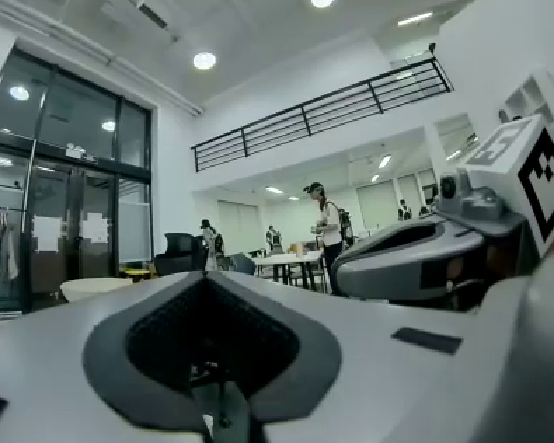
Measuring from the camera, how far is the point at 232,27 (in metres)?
3.62

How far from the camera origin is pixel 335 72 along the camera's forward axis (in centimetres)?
407.2

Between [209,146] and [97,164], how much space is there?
2866 millimetres

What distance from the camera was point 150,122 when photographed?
4.12 m

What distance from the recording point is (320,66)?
417.5cm

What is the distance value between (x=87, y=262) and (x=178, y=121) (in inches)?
160.82

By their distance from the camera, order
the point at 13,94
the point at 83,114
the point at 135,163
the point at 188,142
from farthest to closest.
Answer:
1. the point at 188,142
2. the point at 135,163
3. the point at 83,114
4. the point at 13,94

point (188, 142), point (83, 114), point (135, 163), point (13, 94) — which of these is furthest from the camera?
point (188, 142)

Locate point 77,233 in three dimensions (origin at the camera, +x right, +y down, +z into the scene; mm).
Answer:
(-3124, 391, 2496)

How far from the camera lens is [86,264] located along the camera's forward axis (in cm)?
262.0

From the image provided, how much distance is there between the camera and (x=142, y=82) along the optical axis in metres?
3.37

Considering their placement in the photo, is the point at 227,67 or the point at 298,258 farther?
the point at 227,67

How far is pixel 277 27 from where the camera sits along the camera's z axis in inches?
156.32

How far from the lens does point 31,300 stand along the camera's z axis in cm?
171.4

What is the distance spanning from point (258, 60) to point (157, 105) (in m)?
2.92

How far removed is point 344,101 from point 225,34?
325.5cm

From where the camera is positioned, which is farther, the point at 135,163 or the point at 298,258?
the point at 135,163

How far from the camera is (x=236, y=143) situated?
476.3cm

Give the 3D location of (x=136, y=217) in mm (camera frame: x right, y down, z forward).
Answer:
(-2820, 45, 3741)

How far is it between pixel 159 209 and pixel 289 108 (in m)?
3.59

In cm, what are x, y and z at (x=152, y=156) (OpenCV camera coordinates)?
(-278.8, -142.1, 405.4)

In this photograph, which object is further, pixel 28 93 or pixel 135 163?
pixel 135 163

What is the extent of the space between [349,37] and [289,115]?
8.226ft
